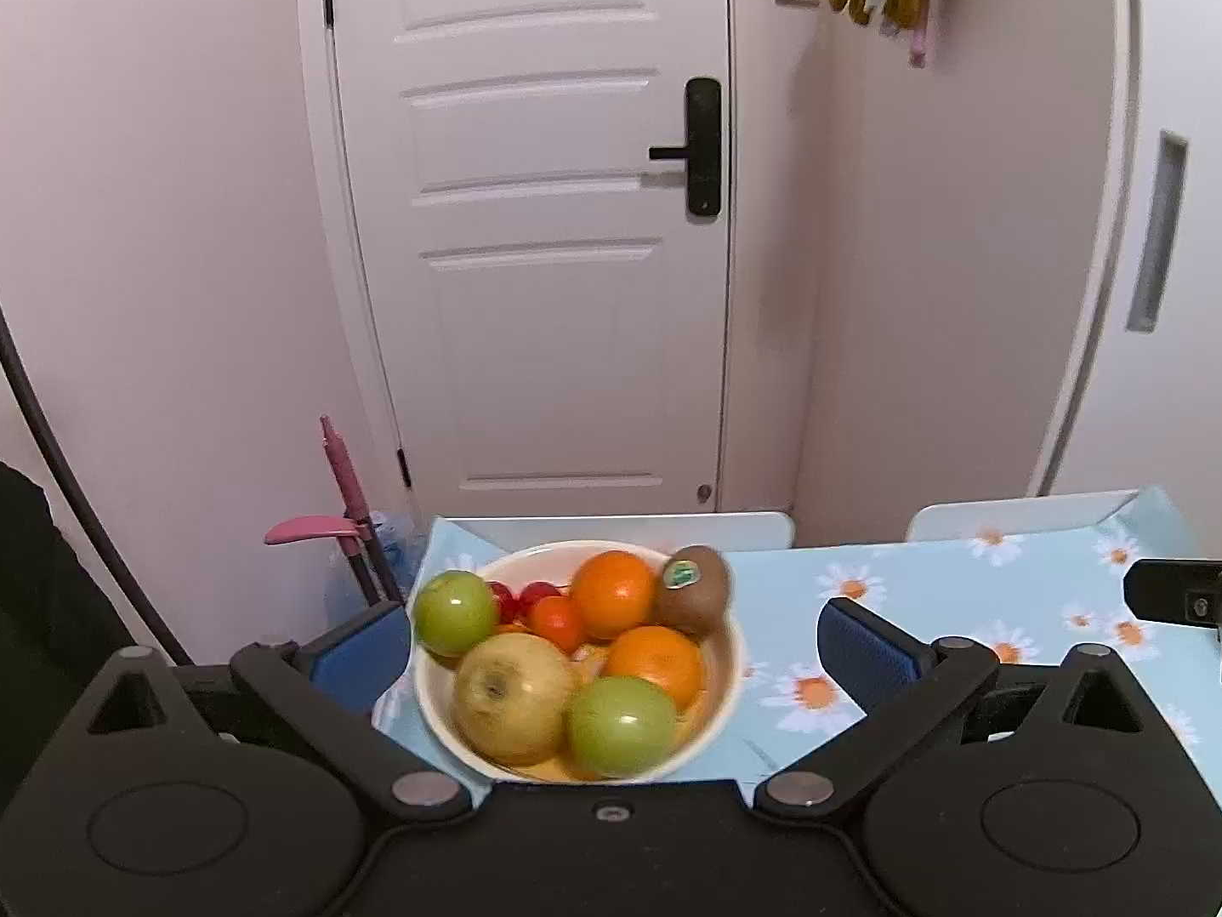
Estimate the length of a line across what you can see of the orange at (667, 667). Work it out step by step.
Actual size ≈ 5.9 cm
Endpoints: (615, 640), (704, 687)
Size in the image = √((704 − 615)² + (687 − 640)²) = 101 px
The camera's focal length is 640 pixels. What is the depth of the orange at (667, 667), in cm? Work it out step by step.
Distance from the camera = focal length × actual size ÷ size in the image = 640 × 5.9 ÷ 101 = 37.4 cm
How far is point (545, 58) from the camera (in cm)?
100.8
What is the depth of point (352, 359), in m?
1.33
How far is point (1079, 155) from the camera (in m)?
0.40
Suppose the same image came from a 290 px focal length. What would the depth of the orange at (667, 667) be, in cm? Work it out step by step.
Distance from the camera = focal length × actual size ÷ size in the image = 290 × 5.9 ÷ 101 = 16.9 cm
